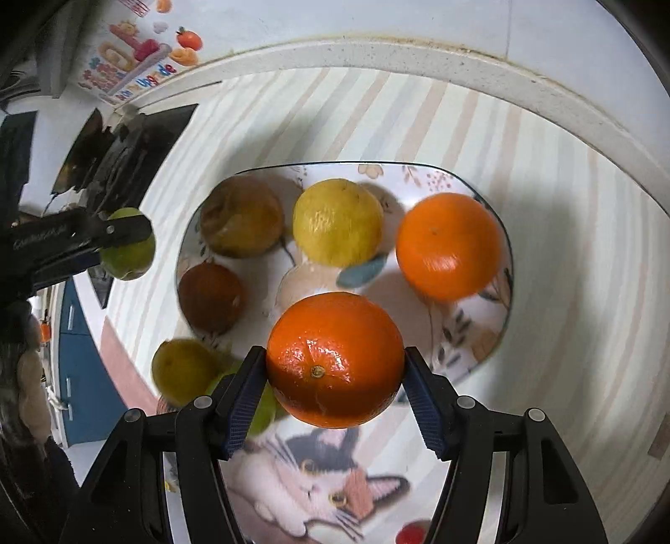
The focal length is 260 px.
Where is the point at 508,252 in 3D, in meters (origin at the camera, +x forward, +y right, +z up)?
(0.130, 0.106, 0.019)

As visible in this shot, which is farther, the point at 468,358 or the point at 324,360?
the point at 468,358

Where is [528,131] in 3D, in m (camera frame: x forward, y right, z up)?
(0.155, 0.180, 0.141)

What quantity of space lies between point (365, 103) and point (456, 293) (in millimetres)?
208

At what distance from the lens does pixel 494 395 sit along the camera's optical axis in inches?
5.62

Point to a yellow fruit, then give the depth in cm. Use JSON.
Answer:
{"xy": [184, 368], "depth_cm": 17.4}

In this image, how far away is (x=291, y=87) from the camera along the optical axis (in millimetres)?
252

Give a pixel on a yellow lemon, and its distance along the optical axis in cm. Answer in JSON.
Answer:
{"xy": [337, 222], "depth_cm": 13.9}

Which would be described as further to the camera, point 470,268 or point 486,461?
point 470,268

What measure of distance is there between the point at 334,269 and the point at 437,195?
9.0cm

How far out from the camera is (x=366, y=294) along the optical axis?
177 millimetres

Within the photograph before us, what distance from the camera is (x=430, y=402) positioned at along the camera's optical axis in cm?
7.7

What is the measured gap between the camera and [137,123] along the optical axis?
1.004 feet

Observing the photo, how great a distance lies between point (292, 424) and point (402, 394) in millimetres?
100

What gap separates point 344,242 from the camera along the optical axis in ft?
0.468

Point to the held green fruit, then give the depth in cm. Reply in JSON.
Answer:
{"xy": [128, 255], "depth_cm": 13.7}

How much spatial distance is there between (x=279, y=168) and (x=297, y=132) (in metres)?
0.071

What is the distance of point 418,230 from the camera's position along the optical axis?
12.7cm

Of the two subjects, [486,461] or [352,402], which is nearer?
[486,461]

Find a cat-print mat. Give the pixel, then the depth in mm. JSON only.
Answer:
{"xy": [318, 481], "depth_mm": 171}

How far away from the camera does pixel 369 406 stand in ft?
0.316
